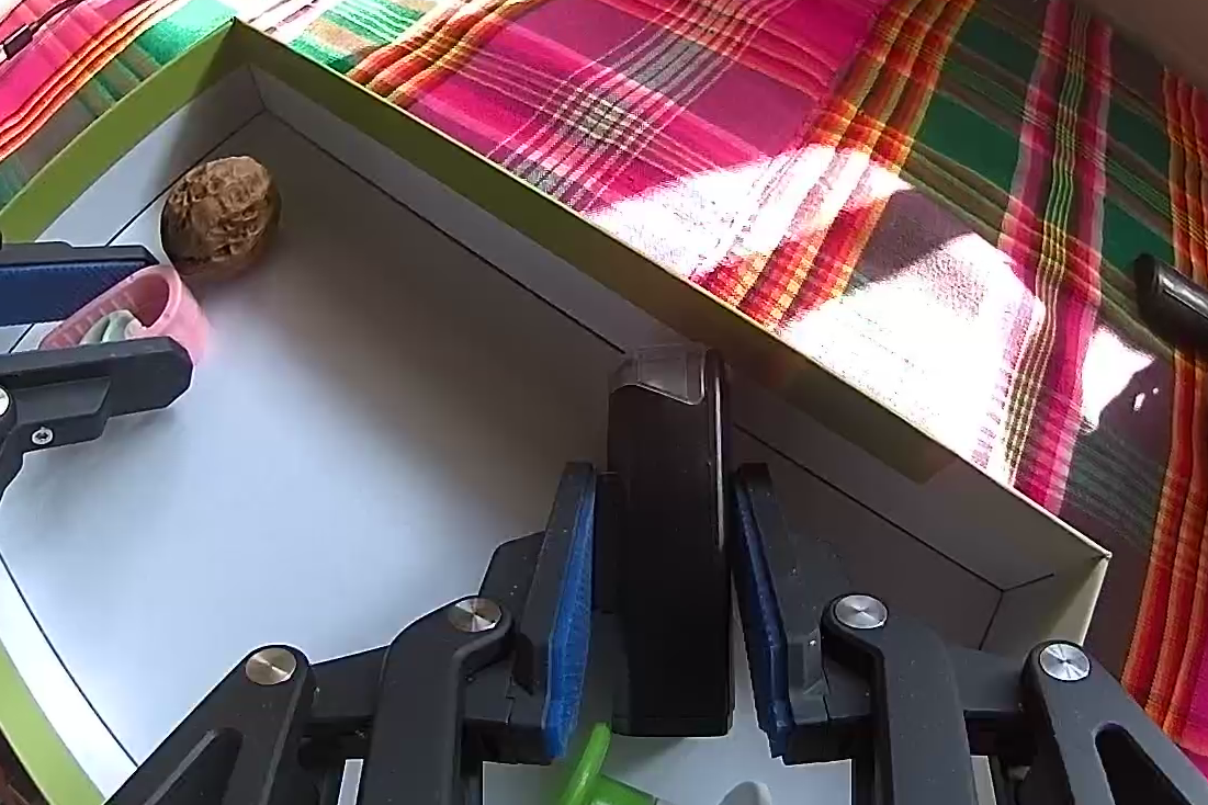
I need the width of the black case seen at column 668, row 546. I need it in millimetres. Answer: 18 mm.
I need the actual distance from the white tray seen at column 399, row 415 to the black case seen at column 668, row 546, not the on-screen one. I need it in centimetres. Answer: 6.5 cm.
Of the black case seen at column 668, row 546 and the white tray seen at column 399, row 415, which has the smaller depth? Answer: The black case.
